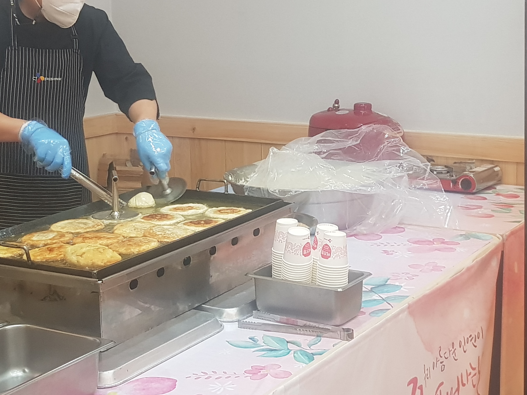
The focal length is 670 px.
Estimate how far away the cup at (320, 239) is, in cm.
153.4
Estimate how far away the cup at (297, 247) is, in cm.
150.7
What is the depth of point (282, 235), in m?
1.534
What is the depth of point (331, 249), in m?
1.448
